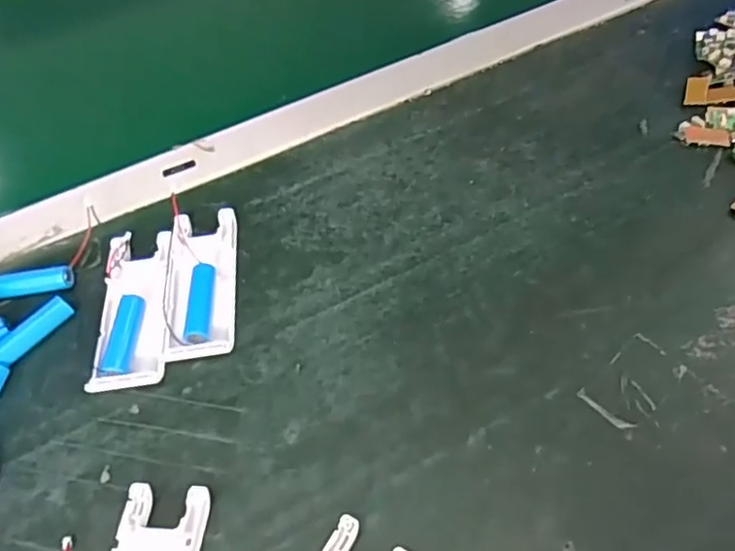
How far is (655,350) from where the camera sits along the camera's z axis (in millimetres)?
336

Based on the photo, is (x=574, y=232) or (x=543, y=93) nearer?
(x=574, y=232)

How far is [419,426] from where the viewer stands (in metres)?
0.331

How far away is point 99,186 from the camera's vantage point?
44.5 centimetres

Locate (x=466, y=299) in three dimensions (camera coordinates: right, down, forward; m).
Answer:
(0.061, 0.015, 0.370)

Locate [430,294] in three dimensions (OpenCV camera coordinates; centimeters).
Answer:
(3.9, 1.2, 37.5)

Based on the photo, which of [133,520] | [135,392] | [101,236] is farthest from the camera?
[101,236]

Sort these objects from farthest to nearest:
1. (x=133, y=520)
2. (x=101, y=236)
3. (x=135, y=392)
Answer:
(x=101, y=236) > (x=135, y=392) > (x=133, y=520)

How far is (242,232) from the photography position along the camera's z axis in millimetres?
417

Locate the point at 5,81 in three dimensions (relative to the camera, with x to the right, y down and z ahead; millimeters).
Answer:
(-442, -239, 795)

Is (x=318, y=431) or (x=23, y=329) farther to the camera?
(x=23, y=329)

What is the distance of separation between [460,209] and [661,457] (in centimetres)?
19.6

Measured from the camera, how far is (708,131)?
41.6 centimetres

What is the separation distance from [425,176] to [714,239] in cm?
19.5

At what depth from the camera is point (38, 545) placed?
321 mm

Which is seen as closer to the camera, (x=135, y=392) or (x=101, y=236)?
(x=135, y=392)

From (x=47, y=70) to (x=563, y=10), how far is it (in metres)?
0.662

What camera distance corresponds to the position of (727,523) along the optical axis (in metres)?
0.283

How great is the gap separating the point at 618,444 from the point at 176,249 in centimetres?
28.8

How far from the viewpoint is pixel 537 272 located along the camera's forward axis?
37.4 centimetres

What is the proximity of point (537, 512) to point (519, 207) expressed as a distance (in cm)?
19.7

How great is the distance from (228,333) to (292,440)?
7.8 cm

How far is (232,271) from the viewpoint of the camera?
0.400 meters
